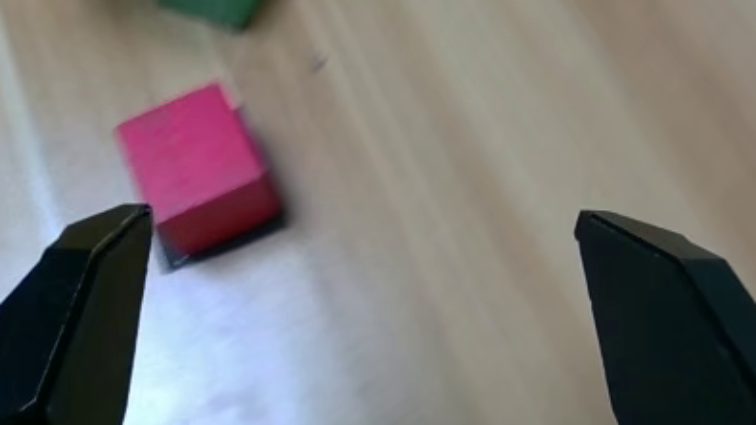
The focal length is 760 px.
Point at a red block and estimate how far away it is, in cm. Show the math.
Position in the image: (194, 159)
Edge pixels: (141, 196), (255, 146)
Span in pixels = sqrt((255 - 141)^2 + (196 - 146)^2) = 124 px
Physical span: about 4.1 cm
Depth = focal length * physical span / span in pixels = 760 * 4.1 / 124 = 25.1 cm
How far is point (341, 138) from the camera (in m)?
0.29
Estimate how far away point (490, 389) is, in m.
0.24
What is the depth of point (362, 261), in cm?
27.0
